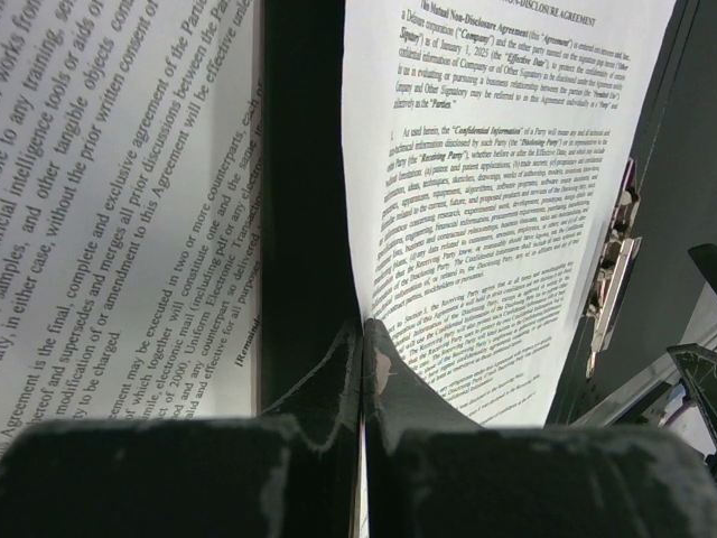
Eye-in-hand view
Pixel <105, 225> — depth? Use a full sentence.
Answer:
The distance from the camera to pixel <105, 225> comes out to 10.8 centimetres.
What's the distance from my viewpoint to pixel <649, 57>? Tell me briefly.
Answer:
Pixel <649, 57> sits 23.6 centimetres from the camera.
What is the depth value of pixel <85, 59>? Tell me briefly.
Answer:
Pixel <85, 59> appears at a camera distance of 9.5 centimetres.
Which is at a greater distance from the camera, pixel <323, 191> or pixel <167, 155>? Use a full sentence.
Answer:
Comparing how far pixel <323, 191> and pixel <167, 155> are from the camera, the farther is pixel <323, 191>.
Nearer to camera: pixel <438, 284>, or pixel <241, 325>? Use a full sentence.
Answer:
Between pixel <438, 284> and pixel <241, 325>, the one more in the foreground is pixel <241, 325>.
